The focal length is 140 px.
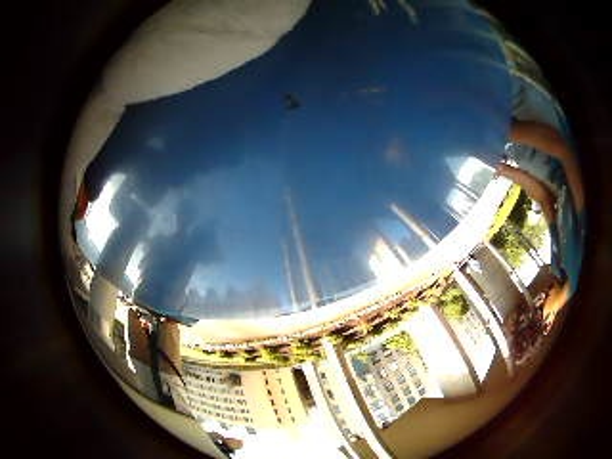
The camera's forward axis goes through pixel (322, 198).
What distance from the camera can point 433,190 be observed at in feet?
0.38

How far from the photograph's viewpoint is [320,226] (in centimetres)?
10.0

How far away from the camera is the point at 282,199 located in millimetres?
80

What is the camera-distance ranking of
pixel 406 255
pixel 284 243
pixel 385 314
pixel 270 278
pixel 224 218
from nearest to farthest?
pixel 224 218 → pixel 284 243 → pixel 270 278 → pixel 406 255 → pixel 385 314

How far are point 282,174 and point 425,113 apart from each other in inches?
3.96

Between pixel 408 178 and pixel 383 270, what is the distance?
0.14m

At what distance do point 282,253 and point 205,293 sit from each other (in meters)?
0.10

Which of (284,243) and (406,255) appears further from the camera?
(406,255)

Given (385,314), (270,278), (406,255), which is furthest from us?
(385,314)

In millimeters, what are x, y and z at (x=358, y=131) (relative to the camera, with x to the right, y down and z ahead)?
(21, -43, 68)

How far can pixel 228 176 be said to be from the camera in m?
0.06

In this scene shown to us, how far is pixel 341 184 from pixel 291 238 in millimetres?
49

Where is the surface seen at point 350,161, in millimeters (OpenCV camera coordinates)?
(18, -29, 78)

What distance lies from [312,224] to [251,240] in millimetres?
42

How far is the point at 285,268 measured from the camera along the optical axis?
117 mm

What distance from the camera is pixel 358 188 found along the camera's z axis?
0.296ft

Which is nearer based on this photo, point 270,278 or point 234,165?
point 234,165

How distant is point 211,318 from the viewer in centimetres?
15.2

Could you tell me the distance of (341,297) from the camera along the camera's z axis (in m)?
0.21

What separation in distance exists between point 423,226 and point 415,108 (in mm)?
137

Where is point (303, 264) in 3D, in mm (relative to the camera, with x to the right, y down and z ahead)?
(-14, 44, 121)

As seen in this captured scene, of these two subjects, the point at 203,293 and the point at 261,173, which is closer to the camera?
the point at 261,173

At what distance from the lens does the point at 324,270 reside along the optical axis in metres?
0.14
